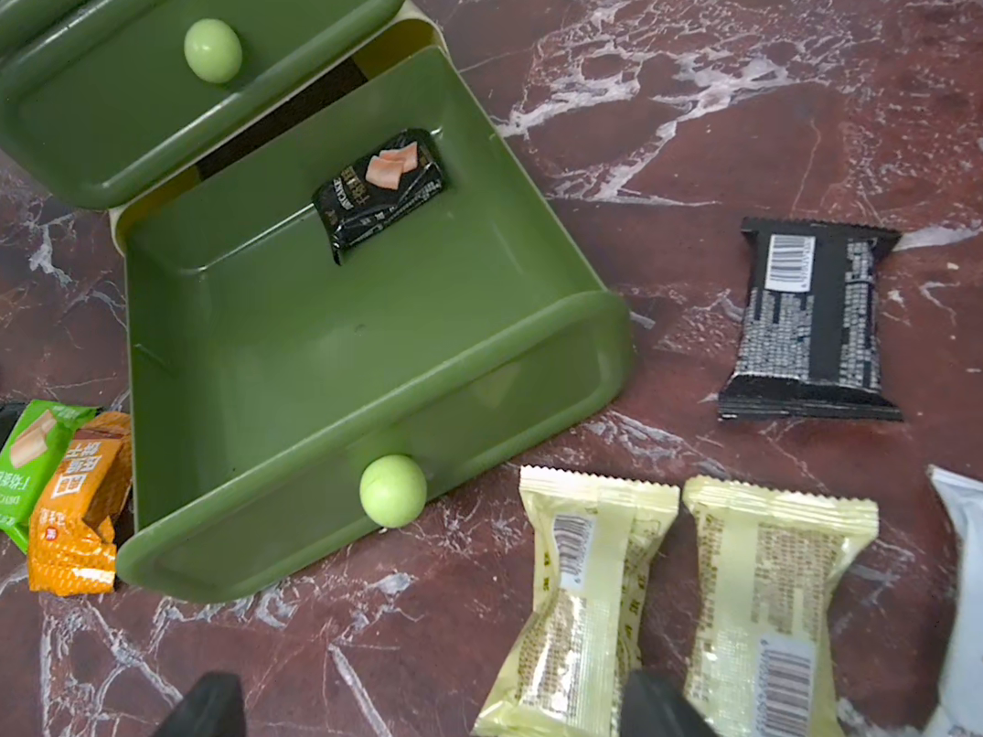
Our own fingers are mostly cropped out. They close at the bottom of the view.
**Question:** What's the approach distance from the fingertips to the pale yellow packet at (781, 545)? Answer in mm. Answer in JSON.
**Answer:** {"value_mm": 81}

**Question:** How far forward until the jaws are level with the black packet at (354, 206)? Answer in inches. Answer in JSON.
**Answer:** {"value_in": 10.3}

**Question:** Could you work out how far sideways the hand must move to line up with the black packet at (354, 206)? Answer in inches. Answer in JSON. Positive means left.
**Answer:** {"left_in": 1.6}

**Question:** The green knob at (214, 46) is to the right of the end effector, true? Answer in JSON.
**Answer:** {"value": false}

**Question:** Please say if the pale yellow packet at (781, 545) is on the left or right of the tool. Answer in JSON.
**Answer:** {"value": "right"}

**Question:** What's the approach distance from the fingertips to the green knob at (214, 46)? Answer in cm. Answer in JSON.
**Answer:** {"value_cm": 22.8}

